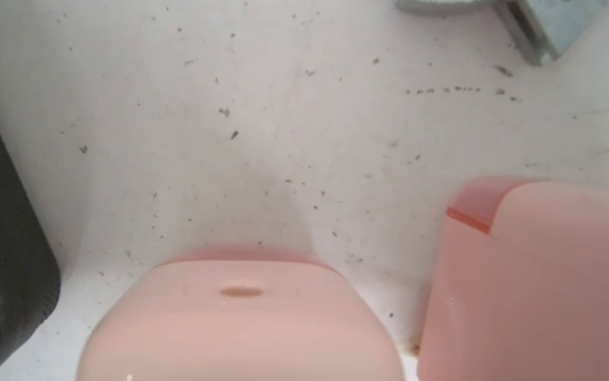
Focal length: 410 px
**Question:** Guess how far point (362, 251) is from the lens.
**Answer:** 5.5 inches.

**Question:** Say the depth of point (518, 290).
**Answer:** Close to 3.7 inches.

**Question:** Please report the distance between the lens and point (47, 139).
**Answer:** Around 5.0 inches.

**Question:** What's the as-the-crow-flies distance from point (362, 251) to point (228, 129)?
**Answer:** Around 2.3 inches, point to point.

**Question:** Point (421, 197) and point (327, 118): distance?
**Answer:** Around 1.5 inches, point to point.

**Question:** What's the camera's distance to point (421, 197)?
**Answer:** 5.5 inches or so.

